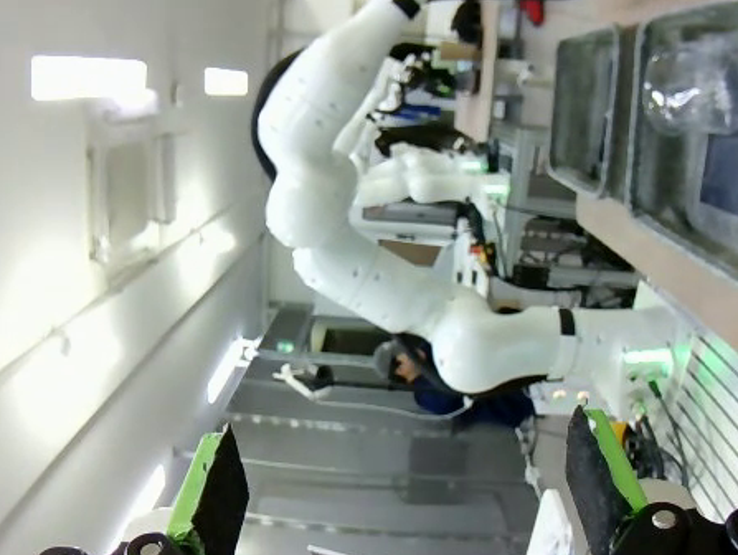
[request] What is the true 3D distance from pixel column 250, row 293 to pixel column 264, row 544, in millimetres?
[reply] 2778 millimetres
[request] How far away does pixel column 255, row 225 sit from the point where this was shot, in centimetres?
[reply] 592.3 centimetres
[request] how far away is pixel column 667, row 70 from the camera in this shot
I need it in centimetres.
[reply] 52.7 centimetres
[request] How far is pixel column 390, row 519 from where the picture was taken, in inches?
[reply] 160.6 inches
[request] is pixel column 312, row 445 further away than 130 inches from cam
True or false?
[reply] true
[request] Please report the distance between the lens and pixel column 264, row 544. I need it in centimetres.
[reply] 372.9 centimetres
